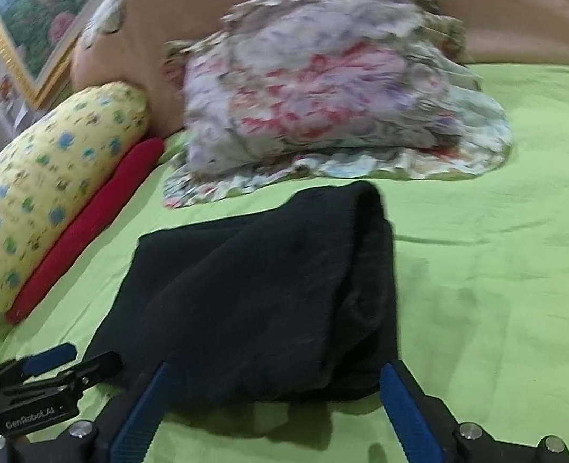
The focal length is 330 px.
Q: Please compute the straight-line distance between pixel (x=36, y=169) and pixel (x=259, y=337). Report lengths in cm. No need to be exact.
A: Approximately 53 cm.
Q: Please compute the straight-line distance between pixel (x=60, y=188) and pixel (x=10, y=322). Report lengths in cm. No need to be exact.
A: Approximately 26 cm.
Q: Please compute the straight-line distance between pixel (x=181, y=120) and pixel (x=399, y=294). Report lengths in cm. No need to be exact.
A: Approximately 53 cm.
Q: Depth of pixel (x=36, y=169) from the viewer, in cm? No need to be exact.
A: Approximately 44 cm.
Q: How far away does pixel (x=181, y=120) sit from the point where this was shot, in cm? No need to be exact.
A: Roughly 59 cm from the viewpoint.
